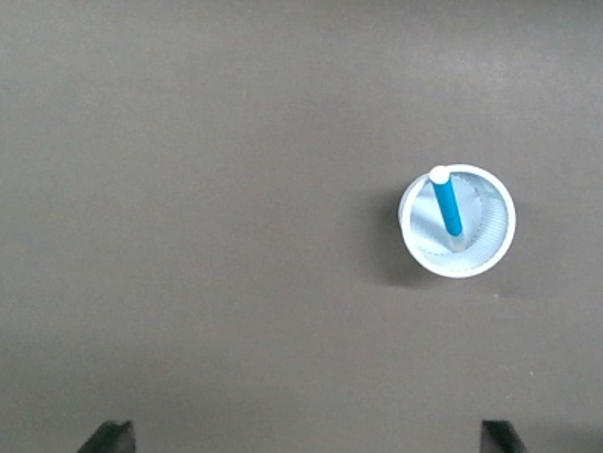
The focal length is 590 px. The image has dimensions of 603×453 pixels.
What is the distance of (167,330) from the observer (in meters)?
0.583

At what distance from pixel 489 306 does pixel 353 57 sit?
27.0 cm

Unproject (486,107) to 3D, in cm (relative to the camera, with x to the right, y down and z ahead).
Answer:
(17.4, -11.2, 54.2)

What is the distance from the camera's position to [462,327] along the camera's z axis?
0.561 m

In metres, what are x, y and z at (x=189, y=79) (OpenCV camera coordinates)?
(-0.105, -0.138, 0.561)

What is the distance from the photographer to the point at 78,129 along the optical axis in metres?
0.573

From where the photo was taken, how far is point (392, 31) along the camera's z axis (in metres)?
0.543

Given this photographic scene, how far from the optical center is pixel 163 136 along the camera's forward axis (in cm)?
56.7

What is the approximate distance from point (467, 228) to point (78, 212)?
1.220 ft

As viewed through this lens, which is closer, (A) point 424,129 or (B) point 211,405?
(A) point 424,129

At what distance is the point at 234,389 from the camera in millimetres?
583

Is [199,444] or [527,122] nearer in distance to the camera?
[527,122]

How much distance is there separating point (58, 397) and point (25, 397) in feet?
0.112

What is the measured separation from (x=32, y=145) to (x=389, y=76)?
346 mm

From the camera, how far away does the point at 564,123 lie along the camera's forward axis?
0.538m

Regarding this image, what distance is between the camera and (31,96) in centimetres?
57.3
